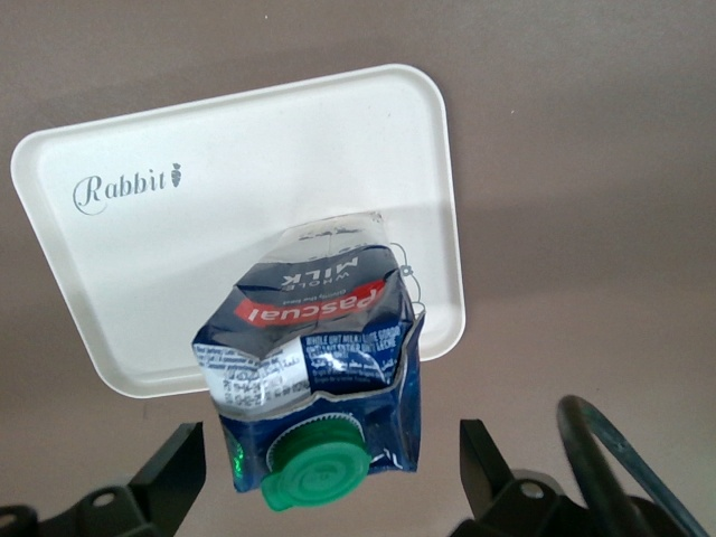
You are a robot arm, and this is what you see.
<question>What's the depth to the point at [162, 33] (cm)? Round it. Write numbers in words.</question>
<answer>Twenty-eight centimetres</answer>
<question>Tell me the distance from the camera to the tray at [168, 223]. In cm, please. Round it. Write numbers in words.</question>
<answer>Thirty-two centimetres</answer>
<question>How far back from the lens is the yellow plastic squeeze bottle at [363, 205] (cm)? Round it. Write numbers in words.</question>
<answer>Not in view</answer>
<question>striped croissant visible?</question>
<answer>Nope</answer>
